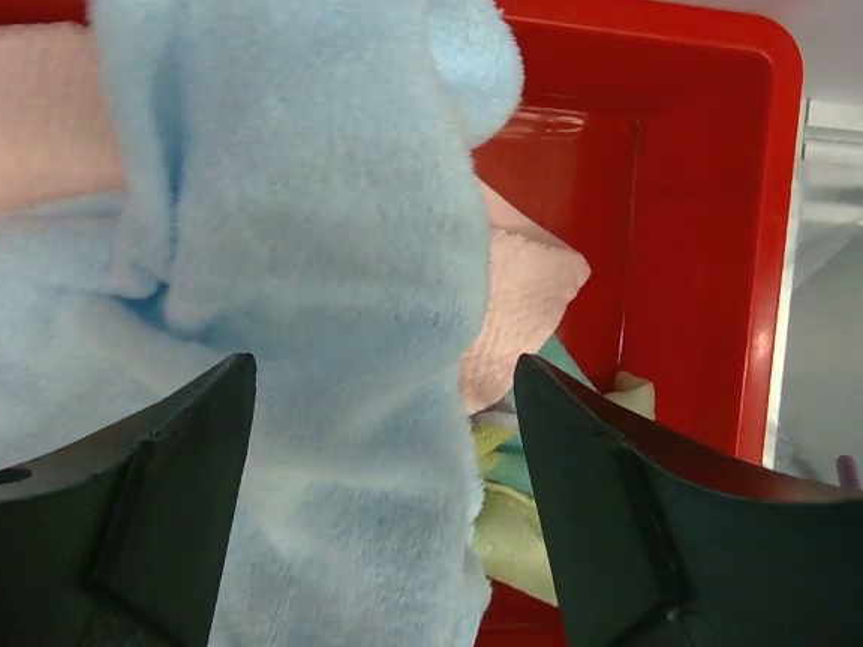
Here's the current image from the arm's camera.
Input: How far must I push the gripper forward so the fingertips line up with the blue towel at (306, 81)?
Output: 6.2 cm more.
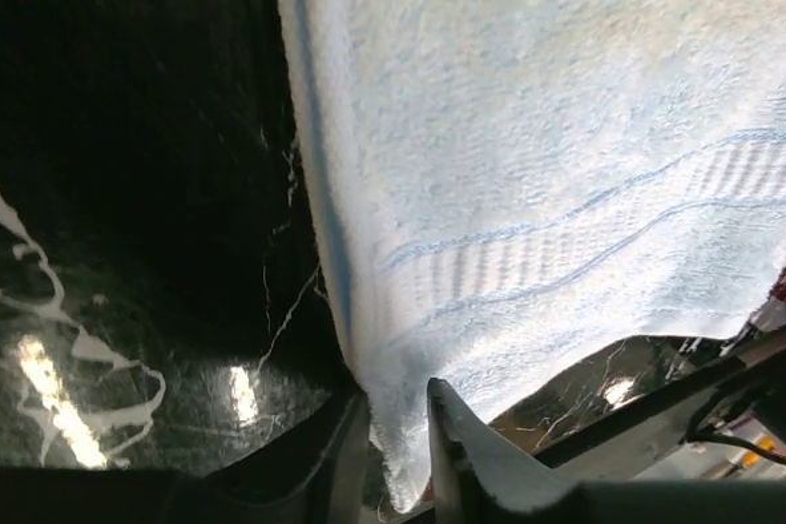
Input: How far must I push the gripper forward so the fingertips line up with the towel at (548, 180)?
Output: 2.2 cm more.
